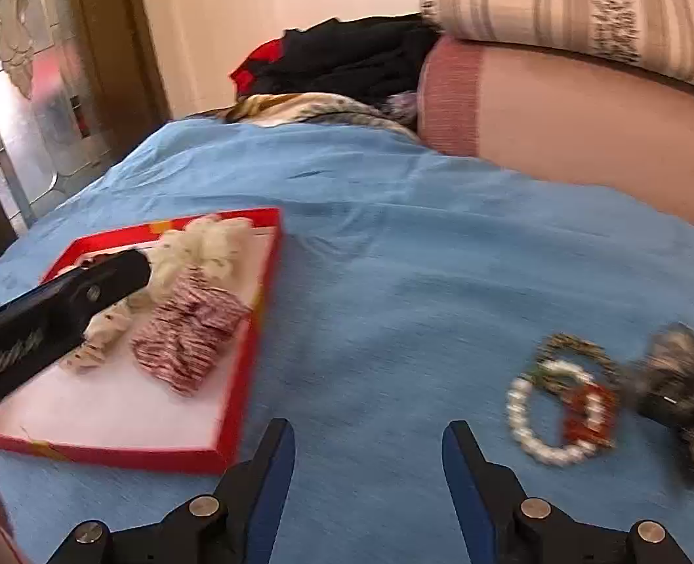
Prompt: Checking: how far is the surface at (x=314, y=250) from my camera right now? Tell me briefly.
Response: Maybe 37.1 cm.

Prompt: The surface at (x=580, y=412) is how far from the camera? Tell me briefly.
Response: The surface at (x=580, y=412) sits about 20.5 cm away.

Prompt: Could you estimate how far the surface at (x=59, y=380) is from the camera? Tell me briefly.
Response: Depth: 26.5 cm.

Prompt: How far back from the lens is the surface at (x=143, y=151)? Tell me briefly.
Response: Its depth is about 66.5 cm.

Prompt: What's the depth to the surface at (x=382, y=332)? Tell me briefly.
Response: Roughly 27.6 cm from the viewpoint.

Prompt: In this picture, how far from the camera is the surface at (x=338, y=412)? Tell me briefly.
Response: The camera is 23.5 cm from the surface at (x=338, y=412).

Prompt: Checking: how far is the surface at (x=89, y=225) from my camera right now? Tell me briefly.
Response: 50.2 cm from the camera.

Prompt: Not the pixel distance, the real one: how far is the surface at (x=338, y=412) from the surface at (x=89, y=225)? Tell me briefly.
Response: Roughly 49.0 cm in a straight line.

